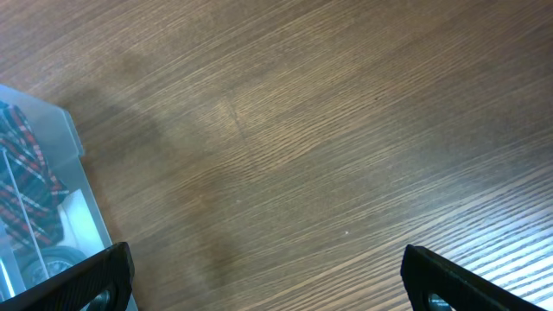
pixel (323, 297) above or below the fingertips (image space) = below
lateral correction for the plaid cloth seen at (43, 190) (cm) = 23.0 to the left
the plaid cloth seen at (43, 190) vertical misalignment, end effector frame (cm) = 7.6 down
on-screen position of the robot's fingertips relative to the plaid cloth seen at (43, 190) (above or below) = below
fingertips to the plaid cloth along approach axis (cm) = 16.2
